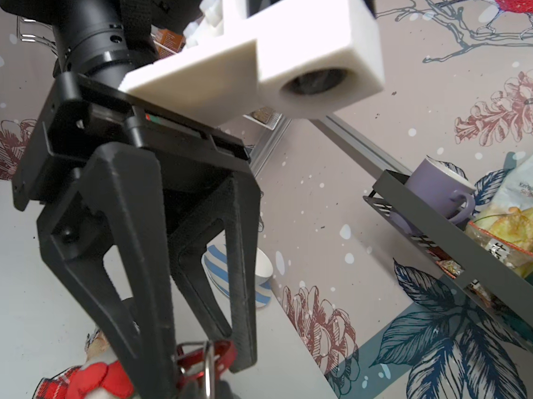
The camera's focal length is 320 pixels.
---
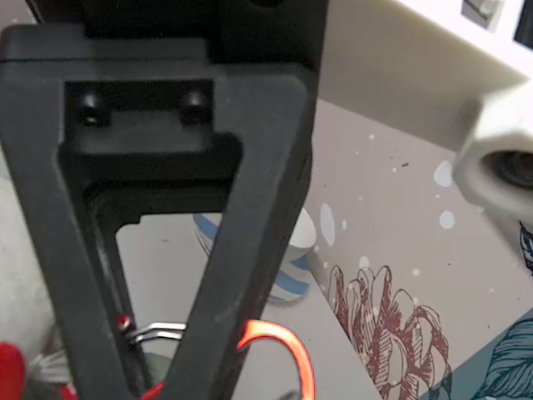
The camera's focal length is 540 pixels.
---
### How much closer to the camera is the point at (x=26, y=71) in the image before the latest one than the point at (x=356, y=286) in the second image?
261 mm

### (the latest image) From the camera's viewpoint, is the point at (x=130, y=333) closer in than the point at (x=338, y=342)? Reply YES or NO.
YES

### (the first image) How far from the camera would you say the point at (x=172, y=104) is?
130 mm

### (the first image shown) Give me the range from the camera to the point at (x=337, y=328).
789 mm

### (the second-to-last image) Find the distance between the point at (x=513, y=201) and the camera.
529 mm

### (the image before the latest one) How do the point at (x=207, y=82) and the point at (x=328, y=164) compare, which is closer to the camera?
The point at (x=207, y=82)

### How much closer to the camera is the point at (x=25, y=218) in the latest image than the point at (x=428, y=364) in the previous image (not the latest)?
569 mm

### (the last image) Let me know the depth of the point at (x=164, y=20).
110 mm

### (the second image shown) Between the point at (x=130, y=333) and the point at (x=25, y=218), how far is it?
29 mm

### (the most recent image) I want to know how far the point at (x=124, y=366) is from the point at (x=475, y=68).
95 mm

